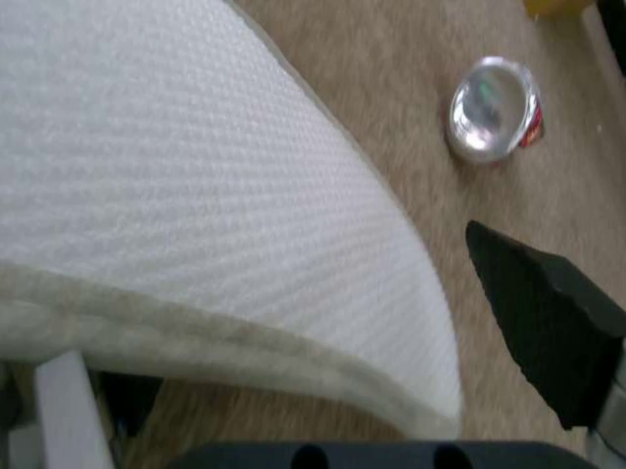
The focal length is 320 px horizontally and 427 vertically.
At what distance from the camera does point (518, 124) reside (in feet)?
0.683
